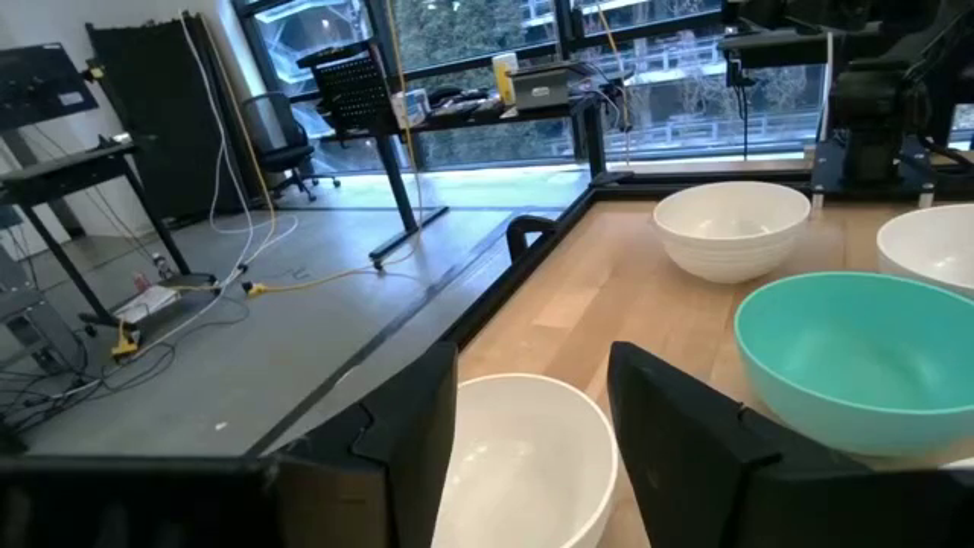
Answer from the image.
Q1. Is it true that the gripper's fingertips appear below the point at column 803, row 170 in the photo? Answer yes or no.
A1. Yes.

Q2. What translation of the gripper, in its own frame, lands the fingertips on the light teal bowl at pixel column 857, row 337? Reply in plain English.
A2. The TCP reaches the light teal bowl at pixel column 857, row 337 after a tool-frame translation of 26.3 cm to the right, 11.0 cm down and 23.3 cm forward.

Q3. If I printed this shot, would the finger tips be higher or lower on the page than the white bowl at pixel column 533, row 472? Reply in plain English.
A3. The finger tips are higher in the shot.

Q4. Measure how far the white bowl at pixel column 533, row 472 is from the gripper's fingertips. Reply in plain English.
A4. I'd put it at 27.3 cm.

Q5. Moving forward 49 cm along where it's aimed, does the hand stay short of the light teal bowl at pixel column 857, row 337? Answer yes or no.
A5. No

